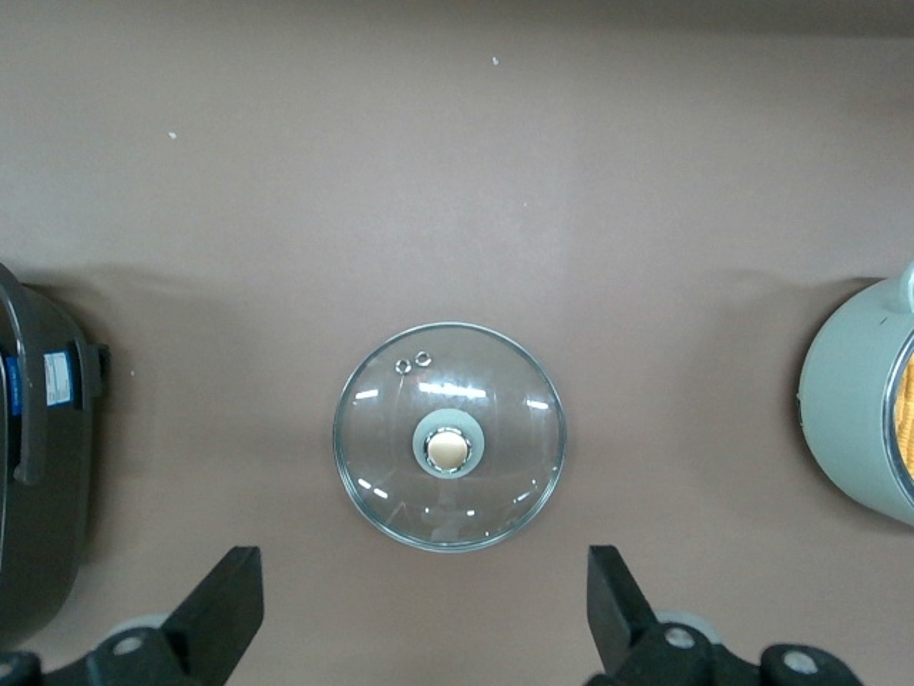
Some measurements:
Depth reading at the lid? [centimetres] No need to be exact. Digits only. 54
